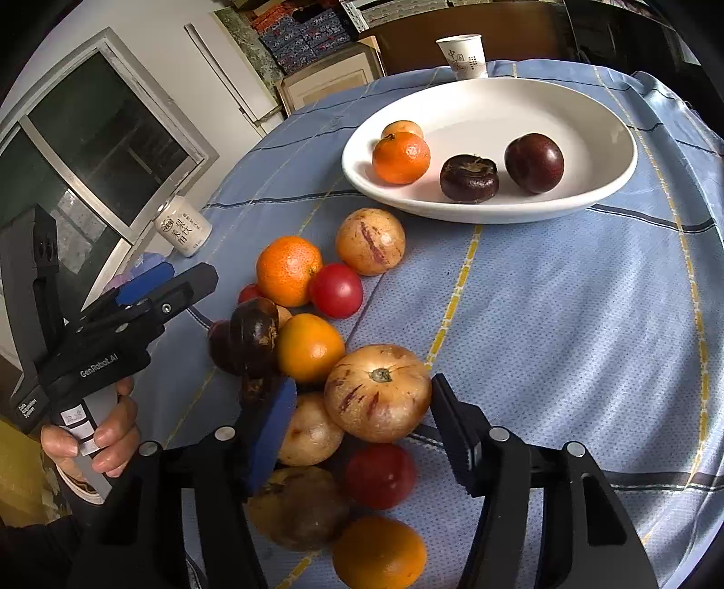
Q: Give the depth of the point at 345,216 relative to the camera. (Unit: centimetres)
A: 22.7cm
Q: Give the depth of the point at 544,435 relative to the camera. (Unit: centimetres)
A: 9.4cm
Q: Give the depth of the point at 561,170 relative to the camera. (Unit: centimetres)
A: 12.2cm
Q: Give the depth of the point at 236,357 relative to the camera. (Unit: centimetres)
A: 12.6cm
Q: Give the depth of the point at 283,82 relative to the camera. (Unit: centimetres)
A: 113.8cm
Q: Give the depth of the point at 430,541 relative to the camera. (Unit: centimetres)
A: 8.8cm
